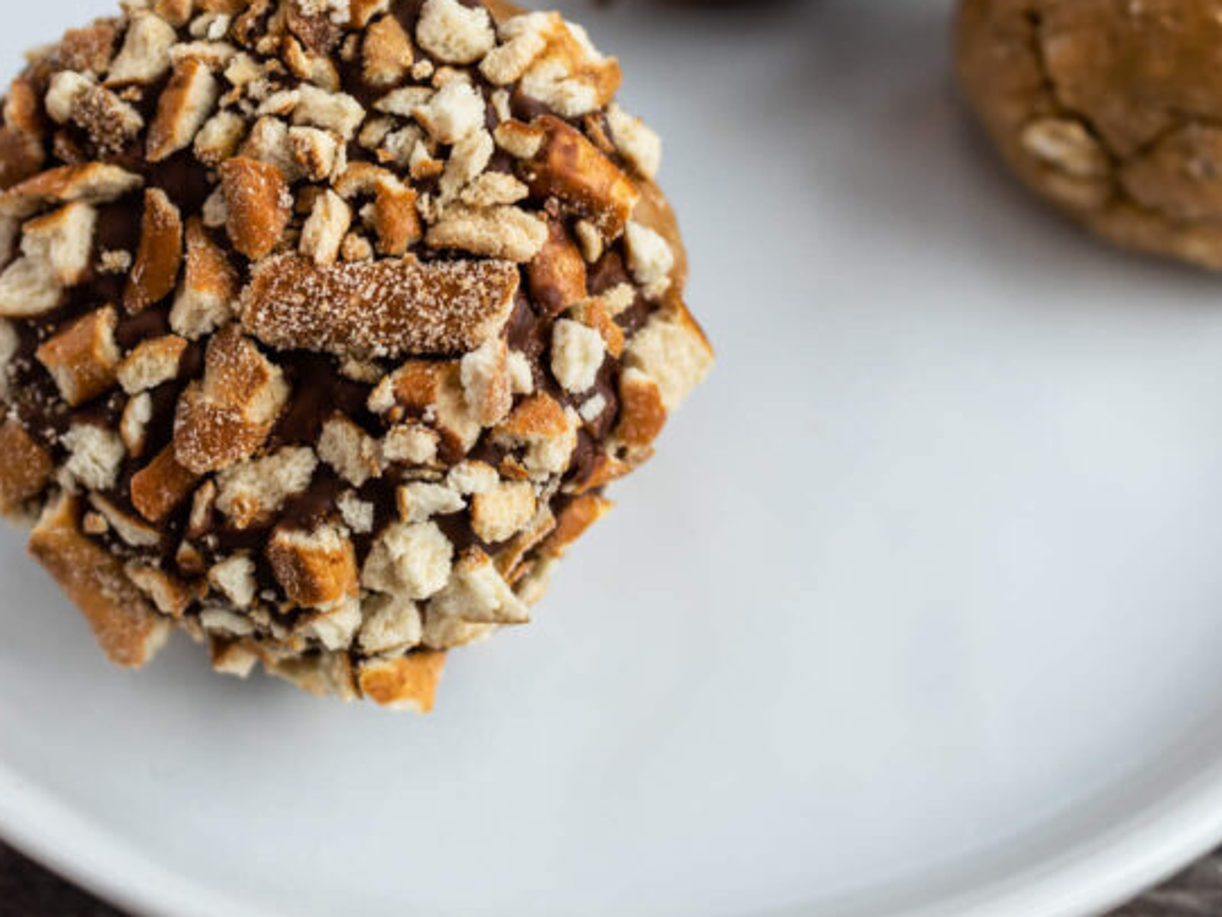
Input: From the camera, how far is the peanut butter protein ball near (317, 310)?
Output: It's about 17.9 centimetres away.
